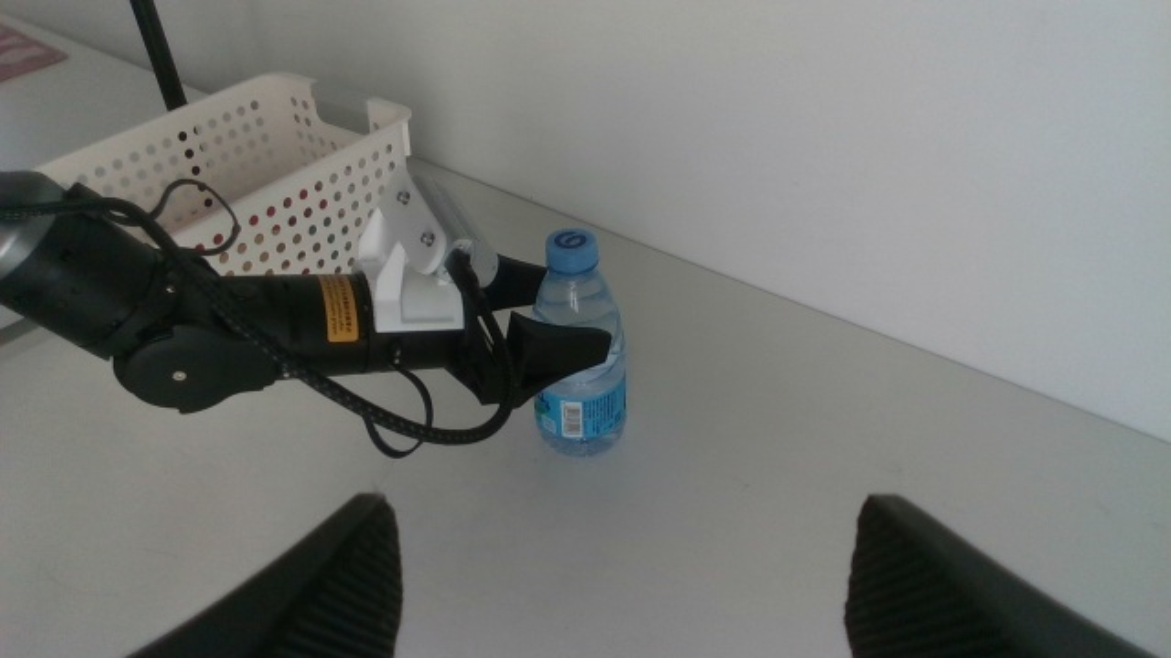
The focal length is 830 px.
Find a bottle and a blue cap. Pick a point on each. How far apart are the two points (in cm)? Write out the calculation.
Bottle: at (579, 408), depth ≈ 52.6 cm
Blue cap: at (571, 245), depth ≈ 49.3 cm
Gap across the image ≈ 10.0 cm
Depth gap = 52.6 - 49.3 = 3.3 cm
Total distance = √(gap across the image² + depth gap²) = √(10.0² + 3.3²) = 10.5 cm
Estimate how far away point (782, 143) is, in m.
0.635
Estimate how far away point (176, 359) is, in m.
0.386
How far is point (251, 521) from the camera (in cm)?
54.8
